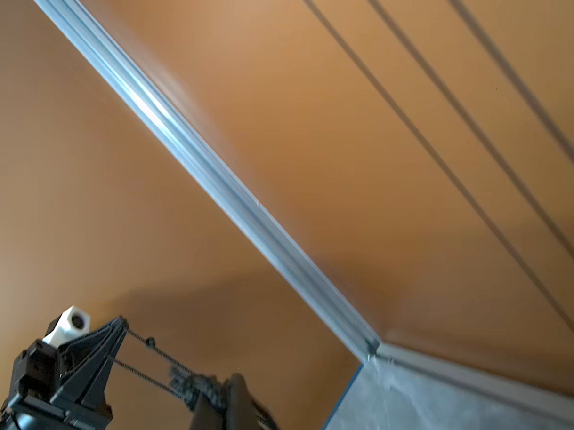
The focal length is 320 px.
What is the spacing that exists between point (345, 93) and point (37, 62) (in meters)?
0.501

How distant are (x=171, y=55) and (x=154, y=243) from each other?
0.899 feet

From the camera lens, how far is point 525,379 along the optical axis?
1.432ft

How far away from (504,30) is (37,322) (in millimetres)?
582

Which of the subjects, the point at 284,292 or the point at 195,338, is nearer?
the point at 195,338

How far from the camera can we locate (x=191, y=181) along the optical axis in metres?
0.546

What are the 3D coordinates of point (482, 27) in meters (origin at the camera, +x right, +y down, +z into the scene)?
(0.110, -0.103, 0.210)

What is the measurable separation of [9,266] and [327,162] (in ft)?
1.542

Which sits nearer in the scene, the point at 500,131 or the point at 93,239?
the point at 500,131

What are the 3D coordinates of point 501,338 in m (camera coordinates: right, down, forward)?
(0.231, 0.128, 0.409)

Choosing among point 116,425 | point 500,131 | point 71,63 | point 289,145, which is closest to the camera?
point 500,131

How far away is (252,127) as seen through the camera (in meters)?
0.415

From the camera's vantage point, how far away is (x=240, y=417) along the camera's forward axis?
2.93 inches

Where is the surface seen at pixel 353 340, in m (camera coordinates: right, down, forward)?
(0.115, 0.218, 0.629)

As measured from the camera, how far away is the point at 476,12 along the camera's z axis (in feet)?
0.680

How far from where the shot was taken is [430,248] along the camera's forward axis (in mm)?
375

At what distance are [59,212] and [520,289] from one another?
0.577 metres

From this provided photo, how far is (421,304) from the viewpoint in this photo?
0.463 m

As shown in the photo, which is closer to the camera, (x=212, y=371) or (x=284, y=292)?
(x=212, y=371)

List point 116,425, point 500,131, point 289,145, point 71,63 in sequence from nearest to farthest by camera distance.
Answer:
point 500,131 < point 289,145 < point 116,425 < point 71,63

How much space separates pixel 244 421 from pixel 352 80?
0.265m

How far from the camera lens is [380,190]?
0.356 metres

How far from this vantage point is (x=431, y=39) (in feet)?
0.752
